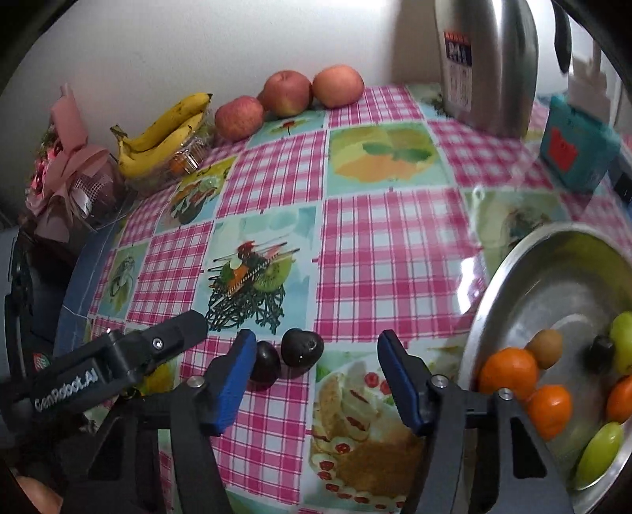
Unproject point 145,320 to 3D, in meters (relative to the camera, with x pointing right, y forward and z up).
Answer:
(-0.187, 0.217, -0.053)

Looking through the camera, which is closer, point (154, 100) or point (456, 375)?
point (456, 375)

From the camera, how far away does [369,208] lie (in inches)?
7.43

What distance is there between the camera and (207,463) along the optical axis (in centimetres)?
4.1

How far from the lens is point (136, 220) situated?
321 millimetres

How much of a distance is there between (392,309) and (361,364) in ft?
0.133

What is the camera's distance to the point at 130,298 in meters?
0.243

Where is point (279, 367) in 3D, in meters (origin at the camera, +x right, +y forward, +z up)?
(-0.023, 0.146, -0.061)

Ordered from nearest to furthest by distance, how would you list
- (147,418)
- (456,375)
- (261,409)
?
(147,418), (456,375), (261,409)

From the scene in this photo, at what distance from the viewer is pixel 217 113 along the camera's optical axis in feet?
0.927

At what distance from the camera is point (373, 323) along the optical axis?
0.489 ft

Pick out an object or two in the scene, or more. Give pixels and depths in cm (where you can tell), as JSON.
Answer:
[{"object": "pink bouquet", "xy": [67, 158]}, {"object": "teal box", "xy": [573, 150]}, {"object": "steel jug", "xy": [490, 67]}, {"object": "steel bowl", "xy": [486, 308], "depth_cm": 10.1}]

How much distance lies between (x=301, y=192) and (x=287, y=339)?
0.455 feet

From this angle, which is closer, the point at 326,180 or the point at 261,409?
the point at 261,409

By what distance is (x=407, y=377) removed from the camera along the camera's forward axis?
0.076 meters

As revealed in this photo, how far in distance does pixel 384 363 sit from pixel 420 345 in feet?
0.154

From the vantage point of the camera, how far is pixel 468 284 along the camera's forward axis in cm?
13.9

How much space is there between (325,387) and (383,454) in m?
0.058
